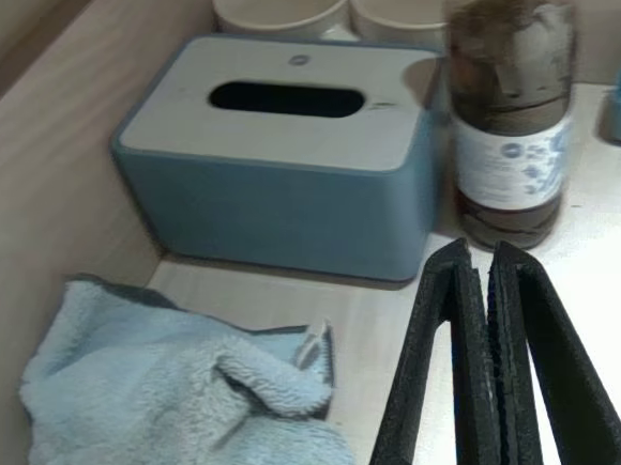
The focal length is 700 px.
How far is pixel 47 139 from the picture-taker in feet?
1.139

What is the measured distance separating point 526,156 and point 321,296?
0.140m

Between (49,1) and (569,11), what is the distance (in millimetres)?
242

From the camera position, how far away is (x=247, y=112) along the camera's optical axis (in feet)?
1.265

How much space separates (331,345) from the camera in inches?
14.89

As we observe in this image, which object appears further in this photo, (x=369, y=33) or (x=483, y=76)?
(x=369, y=33)

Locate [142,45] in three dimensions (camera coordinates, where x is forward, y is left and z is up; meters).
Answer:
(0.407, 0.089, 0.101)

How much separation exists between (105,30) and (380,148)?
152 millimetres

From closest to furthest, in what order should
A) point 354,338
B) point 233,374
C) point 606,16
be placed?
point 233,374 < point 354,338 < point 606,16

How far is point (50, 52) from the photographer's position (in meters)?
0.345

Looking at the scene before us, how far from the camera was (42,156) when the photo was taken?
34.5 cm

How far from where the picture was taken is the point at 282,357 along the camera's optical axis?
1.228 ft

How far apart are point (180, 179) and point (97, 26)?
0.272 ft

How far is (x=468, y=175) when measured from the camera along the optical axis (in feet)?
1.226

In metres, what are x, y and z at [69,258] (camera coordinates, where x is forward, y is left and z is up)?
(0.369, 0.118, -0.014)

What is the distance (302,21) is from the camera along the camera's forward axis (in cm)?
43.3

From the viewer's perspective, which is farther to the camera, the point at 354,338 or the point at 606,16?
the point at 606,16

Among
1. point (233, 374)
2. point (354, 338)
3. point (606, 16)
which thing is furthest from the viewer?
point (606, 16)

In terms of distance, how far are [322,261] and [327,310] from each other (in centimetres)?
2.8

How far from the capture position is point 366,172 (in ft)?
1.103

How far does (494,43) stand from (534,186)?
0.287 ft

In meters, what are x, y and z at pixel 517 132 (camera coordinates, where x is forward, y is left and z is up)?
(0.335, -0.102, 0.049)
